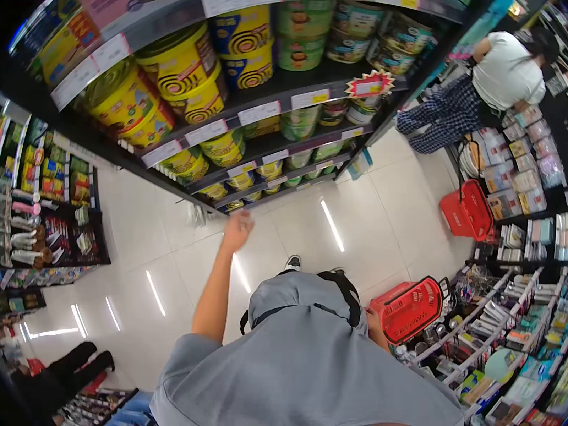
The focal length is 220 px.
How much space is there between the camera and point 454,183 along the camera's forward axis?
1446 millimetres

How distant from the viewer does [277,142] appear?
0.93 m

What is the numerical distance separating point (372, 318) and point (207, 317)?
0.48 metres

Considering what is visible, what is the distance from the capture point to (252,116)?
45.6cm

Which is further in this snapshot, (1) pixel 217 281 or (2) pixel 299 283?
(2) pixel 299 283

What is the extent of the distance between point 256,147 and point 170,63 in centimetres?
69.7

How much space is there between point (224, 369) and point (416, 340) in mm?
1621

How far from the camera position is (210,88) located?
1.159ft

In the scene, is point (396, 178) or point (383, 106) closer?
point (383, 106)

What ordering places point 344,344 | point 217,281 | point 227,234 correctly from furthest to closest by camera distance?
point 227,234 > point 217,281 > point 344,344

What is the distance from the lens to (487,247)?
1.25m

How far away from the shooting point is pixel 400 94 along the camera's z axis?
1.800 feet

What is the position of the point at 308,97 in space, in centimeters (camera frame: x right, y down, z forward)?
(5.2, -26.9, 45.6)

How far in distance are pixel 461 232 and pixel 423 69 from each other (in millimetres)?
1395

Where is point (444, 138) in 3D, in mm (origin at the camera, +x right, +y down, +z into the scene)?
(1105, -530, 1149)

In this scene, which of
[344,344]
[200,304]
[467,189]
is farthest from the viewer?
[467,189]

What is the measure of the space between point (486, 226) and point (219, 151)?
5.810 ft

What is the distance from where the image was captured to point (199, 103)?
37.5cm

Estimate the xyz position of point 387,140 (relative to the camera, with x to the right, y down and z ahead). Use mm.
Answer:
(797, -572, 1493)

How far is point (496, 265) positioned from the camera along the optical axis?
1.05 m

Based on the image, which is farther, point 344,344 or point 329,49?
point 329,49

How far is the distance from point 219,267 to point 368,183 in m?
1.35

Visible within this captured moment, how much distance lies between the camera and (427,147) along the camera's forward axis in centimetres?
137.1
